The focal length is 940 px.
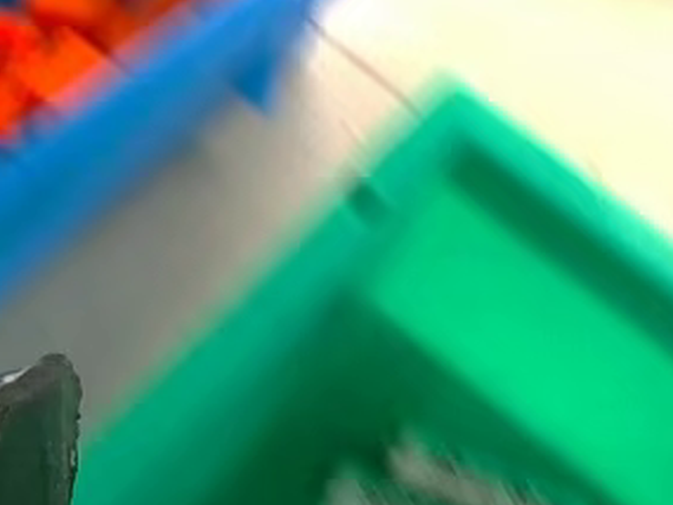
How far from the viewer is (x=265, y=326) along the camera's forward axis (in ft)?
0.499

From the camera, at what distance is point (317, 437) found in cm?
20.5

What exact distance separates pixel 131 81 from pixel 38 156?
24 mm

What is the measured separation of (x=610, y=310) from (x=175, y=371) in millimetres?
78

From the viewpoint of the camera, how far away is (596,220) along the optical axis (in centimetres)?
15.8

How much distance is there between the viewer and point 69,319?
209 millimetres

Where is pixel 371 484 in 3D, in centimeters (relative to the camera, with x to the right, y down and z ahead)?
(0.8, 5.1, 20.3)

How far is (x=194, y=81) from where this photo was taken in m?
0.188

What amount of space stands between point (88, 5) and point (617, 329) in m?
0.147

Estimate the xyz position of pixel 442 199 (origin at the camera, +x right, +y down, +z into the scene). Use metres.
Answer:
(0.019, -0.009, 0.172)

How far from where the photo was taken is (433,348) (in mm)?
206

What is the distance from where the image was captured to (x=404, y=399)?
209 mm

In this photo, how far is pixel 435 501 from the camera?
0.202 meters

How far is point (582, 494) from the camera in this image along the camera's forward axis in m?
0.204

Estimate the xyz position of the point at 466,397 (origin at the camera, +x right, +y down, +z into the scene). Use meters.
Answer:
(0.029, 0.032, 0.206)
